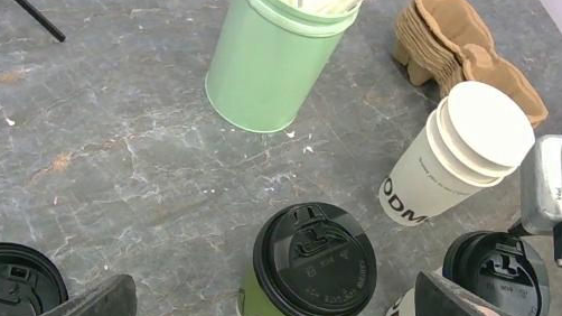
| the black lid at x=312, y=256 side relative to gripper (left/right) | Right. |
| the lidless white cup at x=471, y=145 horizontal offset from tool tip | Right by 160 millimeters. |
| fingers to the lidless white cup at x=471, y=145 forward along the gripper's pointing direction | 218 millimeters. |
